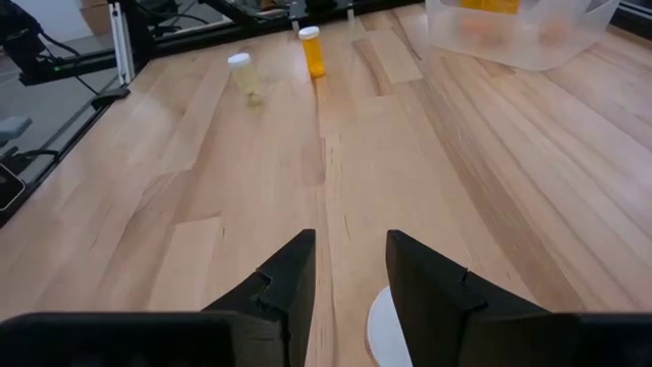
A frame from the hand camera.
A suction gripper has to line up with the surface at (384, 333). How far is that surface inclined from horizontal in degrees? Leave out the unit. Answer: 2
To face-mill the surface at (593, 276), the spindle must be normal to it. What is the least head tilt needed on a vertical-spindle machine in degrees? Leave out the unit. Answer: 0
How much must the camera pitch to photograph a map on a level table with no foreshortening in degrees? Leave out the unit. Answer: 49
